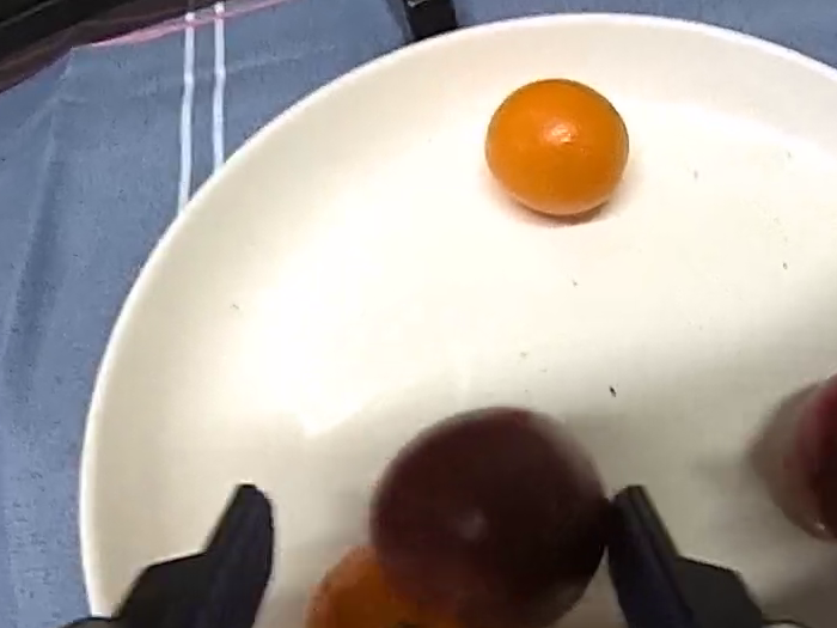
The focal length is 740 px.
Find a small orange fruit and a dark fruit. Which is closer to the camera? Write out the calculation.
Small orange fruit: at (558, 141), depth ≈ 18.6 cm
Dark fruit: at (493, 508), depth ≈ 10.4 cm
Depths: 10.4 < 18.6
Closer: dark fruit
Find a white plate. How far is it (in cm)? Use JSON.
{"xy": [347, 287], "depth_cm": 19.8}
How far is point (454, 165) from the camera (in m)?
0.211
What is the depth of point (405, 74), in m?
0.210
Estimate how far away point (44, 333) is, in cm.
20.5
